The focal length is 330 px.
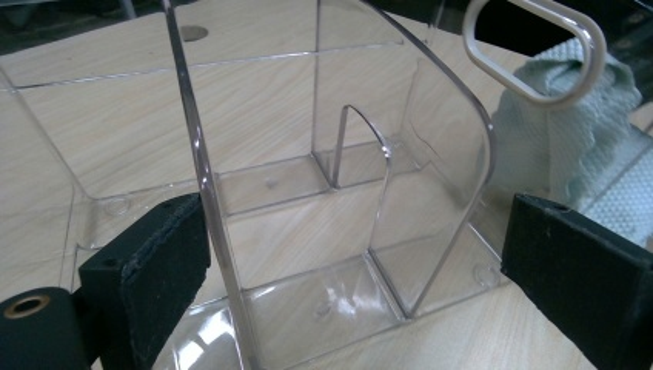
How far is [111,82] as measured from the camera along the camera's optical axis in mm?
326

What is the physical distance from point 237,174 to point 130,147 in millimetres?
94

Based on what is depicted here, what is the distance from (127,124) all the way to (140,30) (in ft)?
0.657

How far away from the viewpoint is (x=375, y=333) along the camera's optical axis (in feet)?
0.570

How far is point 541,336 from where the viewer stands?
0.177m

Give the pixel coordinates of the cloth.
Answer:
(570, 131)

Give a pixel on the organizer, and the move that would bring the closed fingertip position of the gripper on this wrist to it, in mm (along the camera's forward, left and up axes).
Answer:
[339, 215], offset (114, 1, -14)

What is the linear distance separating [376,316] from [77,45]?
0.432 m

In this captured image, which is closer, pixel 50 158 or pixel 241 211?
pixel 241 211

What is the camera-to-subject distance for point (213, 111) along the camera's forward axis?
301 mm

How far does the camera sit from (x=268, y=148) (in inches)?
10.66

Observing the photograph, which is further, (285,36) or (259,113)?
(285,36)

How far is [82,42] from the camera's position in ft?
1.247

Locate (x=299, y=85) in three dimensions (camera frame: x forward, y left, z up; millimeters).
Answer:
(340, 26, 100)

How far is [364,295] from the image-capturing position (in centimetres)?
18.8

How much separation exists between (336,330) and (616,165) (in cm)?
16.3

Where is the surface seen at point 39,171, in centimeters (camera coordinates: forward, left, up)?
(24.0, 20.7, 0.9)

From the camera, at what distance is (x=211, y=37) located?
40.7 centimetres

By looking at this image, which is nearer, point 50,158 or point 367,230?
point 367,230
